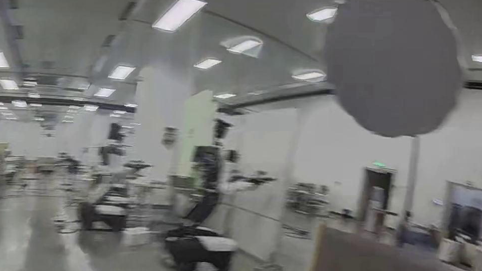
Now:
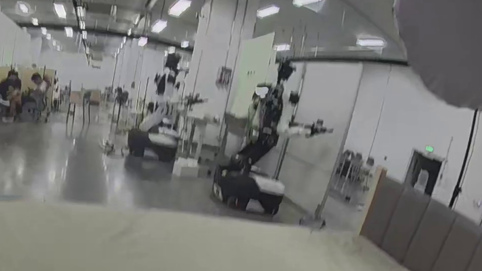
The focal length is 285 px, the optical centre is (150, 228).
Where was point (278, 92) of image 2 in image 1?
[216, 151]
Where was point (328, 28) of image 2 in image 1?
[266, 70]
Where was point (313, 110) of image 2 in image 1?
[256, 156]
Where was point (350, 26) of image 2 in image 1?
[287, 64]
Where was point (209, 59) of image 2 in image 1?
[152, 121]
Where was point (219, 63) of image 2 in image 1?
[163, 123]
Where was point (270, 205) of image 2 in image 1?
[221, 262]
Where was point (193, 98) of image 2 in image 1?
[139, 165]
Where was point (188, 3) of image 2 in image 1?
[130, 66]
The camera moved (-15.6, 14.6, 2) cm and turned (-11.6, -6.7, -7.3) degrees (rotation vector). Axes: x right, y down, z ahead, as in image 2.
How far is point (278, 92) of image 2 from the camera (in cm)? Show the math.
Match in image 1: (216, 151)
Lens distortion: too large to triangulate
Depth ≈ 229.5 cm
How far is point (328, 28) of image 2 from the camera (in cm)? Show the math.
Match in image 1: (266, 70)
Lens distortion: too large to triangulate
Depth ≈ 621.9 cm
